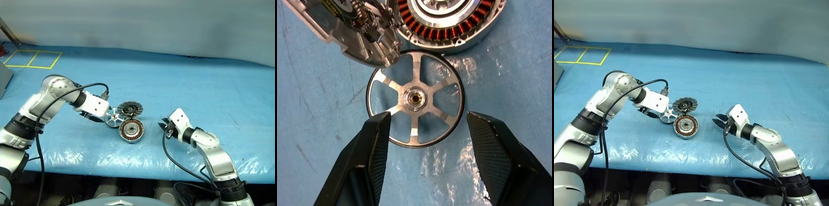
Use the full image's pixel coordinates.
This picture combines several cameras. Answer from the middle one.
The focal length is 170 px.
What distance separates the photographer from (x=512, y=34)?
14.0 centimetres

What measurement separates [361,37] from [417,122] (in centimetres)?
8.5

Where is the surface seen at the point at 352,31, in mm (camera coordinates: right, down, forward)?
(-37, -42, 98)

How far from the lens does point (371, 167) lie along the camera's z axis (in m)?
0.063

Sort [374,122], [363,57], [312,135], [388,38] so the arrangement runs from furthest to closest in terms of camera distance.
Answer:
[312,135]
[388,38]
[363,57]
[374,122]

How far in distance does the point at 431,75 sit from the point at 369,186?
0.118 metres

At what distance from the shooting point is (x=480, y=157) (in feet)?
0.284

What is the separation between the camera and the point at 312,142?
21.5cm

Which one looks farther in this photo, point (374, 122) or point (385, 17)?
point (385, 17)

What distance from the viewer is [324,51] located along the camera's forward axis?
19.6cm

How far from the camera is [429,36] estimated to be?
0.433 feet

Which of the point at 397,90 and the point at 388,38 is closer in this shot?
the point at 388,38

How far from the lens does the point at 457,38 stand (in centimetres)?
12.6

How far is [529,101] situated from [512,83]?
2.0 cm

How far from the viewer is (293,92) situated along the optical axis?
0.217 m

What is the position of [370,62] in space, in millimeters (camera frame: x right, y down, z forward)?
(-29, -27, 110)

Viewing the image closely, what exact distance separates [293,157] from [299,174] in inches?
0.97

